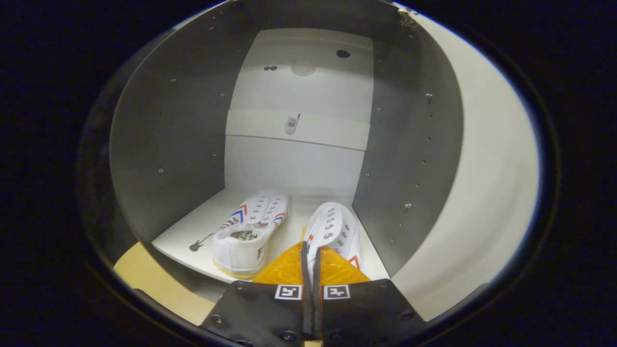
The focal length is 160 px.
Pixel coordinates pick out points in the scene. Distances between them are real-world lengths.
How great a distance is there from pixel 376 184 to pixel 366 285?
22.0 centimetres

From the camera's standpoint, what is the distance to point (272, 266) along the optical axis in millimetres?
96

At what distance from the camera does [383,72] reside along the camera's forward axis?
0.23 m

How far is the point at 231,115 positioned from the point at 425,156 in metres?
0.41

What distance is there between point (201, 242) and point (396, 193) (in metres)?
0.28

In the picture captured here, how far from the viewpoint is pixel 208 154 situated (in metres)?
0.29

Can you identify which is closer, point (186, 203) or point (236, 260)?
point (236, 260)

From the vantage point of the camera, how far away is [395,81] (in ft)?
0.64

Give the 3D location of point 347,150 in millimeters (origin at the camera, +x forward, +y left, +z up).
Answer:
(350, -81, 77)

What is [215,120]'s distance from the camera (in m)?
0.28

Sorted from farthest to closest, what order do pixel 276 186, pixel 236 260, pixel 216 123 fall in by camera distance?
pixel 276 186 > pixel 216 123 > pixel 236 260

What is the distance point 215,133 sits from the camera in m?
0.30

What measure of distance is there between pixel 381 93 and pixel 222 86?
0.35m

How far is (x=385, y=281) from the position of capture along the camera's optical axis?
0.211 feet

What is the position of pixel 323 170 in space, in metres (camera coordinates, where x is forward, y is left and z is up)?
(0.367, -0.025, 0.025)

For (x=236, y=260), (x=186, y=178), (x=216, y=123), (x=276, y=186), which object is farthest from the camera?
(x=276, y=186)

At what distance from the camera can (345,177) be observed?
0.37 metres

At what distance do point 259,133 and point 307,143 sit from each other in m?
0.12

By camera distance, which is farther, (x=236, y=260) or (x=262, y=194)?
(x=262, y=194)

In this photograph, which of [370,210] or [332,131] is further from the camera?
[332,131]

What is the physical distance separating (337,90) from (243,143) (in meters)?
0.27

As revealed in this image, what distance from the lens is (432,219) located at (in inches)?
4.40

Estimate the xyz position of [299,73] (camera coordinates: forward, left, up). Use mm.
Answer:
(298, 31, 296)
